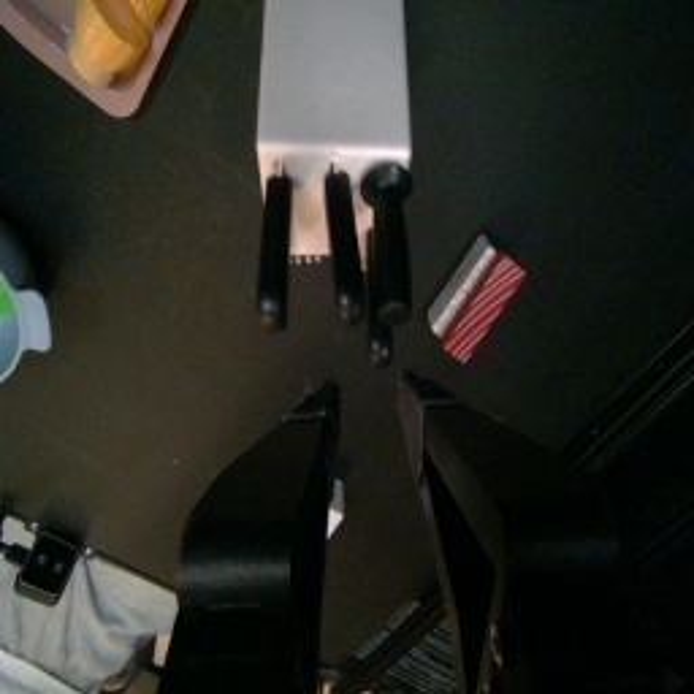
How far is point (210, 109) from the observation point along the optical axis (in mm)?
294

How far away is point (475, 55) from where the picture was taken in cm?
28.7

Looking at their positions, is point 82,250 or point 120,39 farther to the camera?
point 82,250

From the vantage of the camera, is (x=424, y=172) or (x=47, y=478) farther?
(x=47, y=478)

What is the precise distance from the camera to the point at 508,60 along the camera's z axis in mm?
290

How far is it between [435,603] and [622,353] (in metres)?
0.326

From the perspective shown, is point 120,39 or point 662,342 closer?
point 120,39

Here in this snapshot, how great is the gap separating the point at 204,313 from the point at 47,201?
0.422 feet

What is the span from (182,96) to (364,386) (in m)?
0.230

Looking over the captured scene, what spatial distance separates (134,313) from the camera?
1.170ft

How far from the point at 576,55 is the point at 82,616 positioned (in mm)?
677

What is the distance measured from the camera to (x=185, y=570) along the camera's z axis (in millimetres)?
72

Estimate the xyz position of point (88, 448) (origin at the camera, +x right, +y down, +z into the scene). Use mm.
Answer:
(-258, 75, 421)

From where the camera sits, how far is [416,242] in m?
0.343

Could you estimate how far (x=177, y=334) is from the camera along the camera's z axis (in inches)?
14.44

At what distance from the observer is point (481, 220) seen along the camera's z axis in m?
0.337

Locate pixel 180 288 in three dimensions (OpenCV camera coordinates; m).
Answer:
(-0.137, -0.037, 0.349)

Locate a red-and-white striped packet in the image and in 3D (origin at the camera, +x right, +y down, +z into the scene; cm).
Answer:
[478, 296], at (10.6, -3.1, 34.2)
